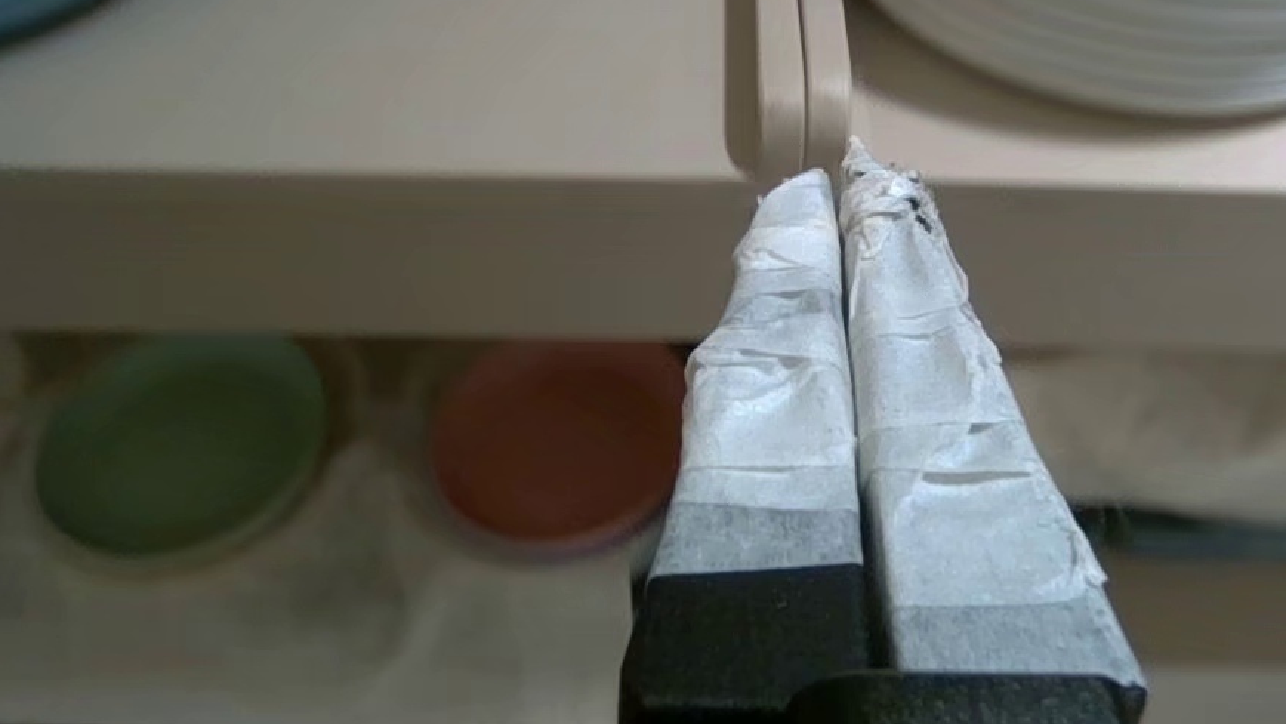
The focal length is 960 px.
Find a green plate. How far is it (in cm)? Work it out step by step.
Location: (179, 453)
Endpoints: (40, 447), (321, 447)
Apparent span = 321 - 40 = 281 px
Physical span ≈ 19.8 cm
Depth = focal length * physical span / apparent span = 960 * 19.8 / 281 = 67.6 cm
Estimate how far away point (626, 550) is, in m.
0.614
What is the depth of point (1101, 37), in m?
0.307
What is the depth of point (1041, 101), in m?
0.336
